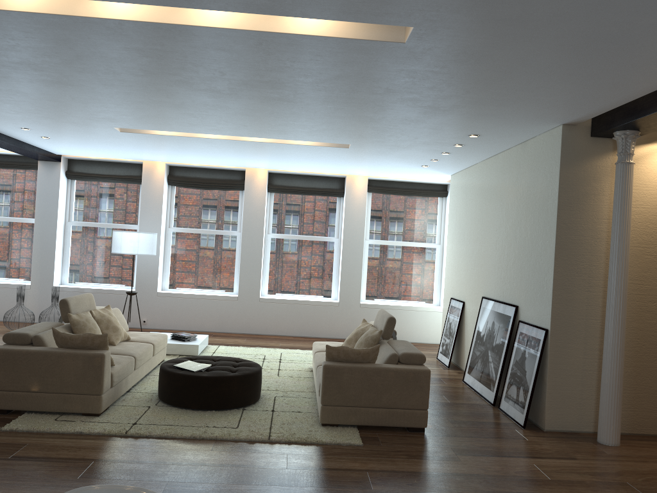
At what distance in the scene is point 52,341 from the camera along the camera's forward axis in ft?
17.7

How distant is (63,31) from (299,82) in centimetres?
177

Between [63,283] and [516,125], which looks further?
[63,283]

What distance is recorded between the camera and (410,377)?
5.24m

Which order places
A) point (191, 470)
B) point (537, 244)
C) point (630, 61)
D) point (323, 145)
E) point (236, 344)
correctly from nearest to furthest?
point (630, 61) < point (191, 470) < point (537, 244) < point (323, 145) < point (236, 344)

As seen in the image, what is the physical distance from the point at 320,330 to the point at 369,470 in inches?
242

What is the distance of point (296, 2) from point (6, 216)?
9.34m

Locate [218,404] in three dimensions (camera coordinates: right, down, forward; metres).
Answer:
(-1.06, 1.51, 5.46)

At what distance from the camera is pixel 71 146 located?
887 cm

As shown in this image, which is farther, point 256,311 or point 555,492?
point 256,311

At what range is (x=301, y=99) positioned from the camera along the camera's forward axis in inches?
206

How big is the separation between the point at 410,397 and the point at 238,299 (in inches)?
222

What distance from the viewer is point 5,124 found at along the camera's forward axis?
7408 millimetres

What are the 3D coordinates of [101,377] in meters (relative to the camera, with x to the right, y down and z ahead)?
(-2.03, 1.17, 5.08)

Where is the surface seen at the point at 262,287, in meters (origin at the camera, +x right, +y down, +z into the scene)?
(-1.24, 0.77, 10.69)

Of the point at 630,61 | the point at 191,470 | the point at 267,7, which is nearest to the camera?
the point at 267,7

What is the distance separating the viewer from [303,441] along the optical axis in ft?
15.7

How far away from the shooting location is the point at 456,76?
4.28 metres

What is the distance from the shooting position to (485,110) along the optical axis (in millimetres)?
5223

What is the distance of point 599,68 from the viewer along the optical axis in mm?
3913

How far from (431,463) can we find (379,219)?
22.1 ft

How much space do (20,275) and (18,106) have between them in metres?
5.17

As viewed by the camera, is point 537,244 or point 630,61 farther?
point 537,244
